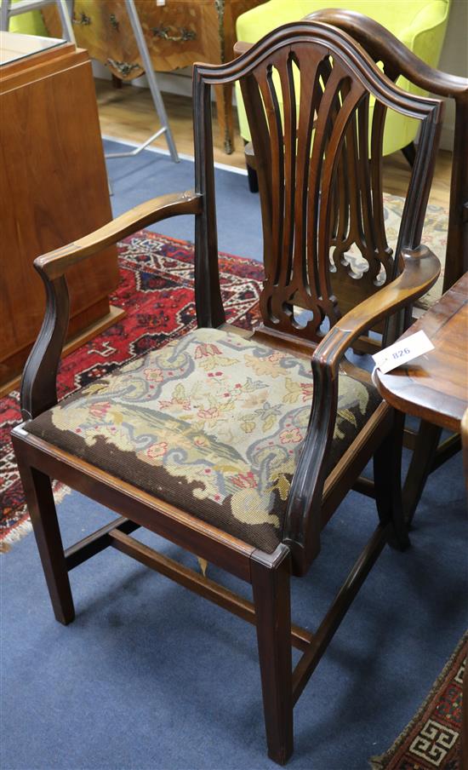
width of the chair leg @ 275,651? 0.05 m
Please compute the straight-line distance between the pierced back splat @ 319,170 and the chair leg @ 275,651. 0.81 m
